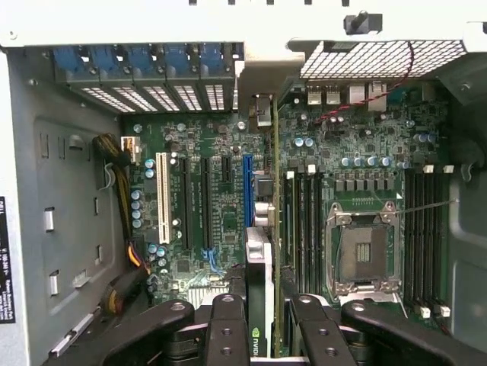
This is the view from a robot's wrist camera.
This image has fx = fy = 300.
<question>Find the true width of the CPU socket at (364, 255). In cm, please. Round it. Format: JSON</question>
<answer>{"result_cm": 8}</answer>
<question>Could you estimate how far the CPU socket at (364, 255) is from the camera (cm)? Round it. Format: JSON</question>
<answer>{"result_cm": 30}</answer>
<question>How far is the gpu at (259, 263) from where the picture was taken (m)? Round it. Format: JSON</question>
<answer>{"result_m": 0.13}</answer>
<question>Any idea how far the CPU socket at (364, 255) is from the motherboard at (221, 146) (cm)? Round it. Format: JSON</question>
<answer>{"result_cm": 18}</answer>
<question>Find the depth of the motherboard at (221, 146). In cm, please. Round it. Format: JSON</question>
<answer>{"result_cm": 29}</answer>
